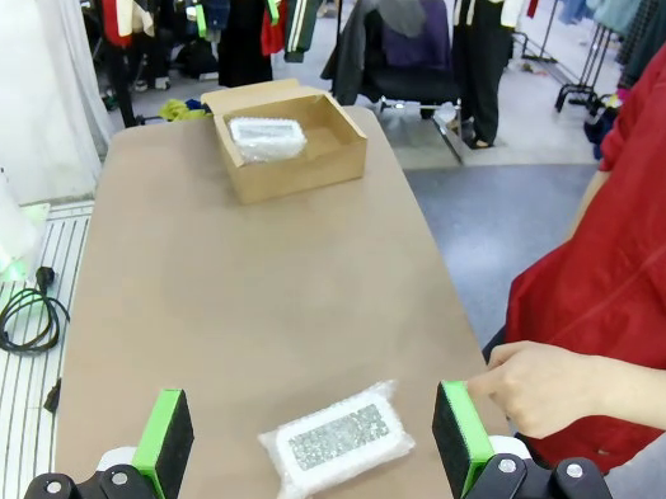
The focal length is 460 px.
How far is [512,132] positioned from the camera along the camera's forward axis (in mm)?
2767

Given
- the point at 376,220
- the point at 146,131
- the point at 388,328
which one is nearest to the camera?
the point at 388,328

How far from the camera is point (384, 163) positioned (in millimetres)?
915

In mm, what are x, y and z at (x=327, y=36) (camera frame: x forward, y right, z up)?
(3307, -27, 1643)

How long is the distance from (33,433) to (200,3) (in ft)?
2.331

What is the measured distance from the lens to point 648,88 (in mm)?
488

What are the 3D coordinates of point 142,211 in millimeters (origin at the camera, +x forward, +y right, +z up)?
(786, -342, 71)

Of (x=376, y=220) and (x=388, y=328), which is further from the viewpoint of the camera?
(x=376, y=220)

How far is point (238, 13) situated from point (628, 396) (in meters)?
1.865

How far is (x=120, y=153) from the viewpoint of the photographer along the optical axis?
2.959 feet

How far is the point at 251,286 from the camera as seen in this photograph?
69.0cm

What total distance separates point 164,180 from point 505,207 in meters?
1.869

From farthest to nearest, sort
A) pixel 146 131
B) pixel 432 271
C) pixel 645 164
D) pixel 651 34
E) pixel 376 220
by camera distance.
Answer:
pixel 651 34
pixel 146 131
pixel 376 220
pixel 432 271
pixel 645 164

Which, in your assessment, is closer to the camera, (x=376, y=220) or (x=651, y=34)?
(x=376, y=220)

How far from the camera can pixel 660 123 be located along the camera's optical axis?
1.462ft

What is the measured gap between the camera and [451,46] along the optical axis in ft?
7.775

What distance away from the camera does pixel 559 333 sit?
0.620m

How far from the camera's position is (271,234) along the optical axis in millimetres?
764

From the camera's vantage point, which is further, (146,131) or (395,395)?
(146,131)

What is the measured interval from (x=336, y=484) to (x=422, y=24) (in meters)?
2.362

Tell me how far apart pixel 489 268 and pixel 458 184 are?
55.2cm

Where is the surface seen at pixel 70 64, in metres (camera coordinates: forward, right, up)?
(1.686, -1.135, 0.830)

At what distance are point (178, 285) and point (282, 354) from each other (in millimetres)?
203
